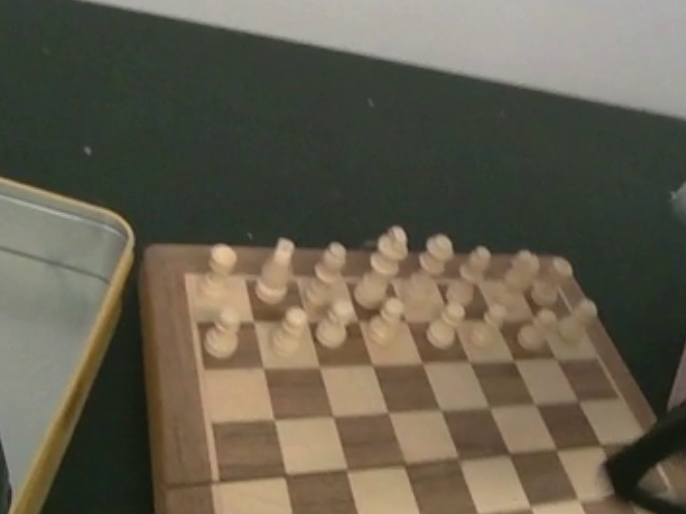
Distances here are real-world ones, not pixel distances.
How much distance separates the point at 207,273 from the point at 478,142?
32.8 cm

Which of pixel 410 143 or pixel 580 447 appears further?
pixel 410 143

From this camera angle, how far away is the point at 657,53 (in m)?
0.79

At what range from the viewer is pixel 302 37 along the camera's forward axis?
27.89 inches

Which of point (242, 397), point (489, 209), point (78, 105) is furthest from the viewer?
point (489, 209)

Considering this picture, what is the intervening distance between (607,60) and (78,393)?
25.91 inches

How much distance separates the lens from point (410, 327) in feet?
1.45

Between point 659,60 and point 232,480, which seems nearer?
point 232,480

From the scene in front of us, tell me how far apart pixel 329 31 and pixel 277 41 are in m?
0.07

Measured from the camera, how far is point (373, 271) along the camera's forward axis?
1.399 ft

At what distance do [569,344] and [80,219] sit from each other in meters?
0.30

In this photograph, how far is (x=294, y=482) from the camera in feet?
1.16

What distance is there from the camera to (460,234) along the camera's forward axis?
0.56 meters

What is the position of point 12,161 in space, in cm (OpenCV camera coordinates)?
(-20.5, -6.0, 46.8)

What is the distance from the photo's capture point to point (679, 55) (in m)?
0.80

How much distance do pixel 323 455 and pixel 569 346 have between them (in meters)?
0.18

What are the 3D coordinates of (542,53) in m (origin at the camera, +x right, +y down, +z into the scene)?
(0.206, -0.211, 0.768)

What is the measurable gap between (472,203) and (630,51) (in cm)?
33.6

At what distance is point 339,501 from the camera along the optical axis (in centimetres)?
35.4

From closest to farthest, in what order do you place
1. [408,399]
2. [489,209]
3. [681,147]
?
[408,399] < [489,209] < [681,147]

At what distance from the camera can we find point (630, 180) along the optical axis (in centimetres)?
68.7

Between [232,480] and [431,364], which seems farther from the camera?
[431,364]

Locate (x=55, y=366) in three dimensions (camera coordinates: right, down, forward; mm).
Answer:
(-143, 54, 382)
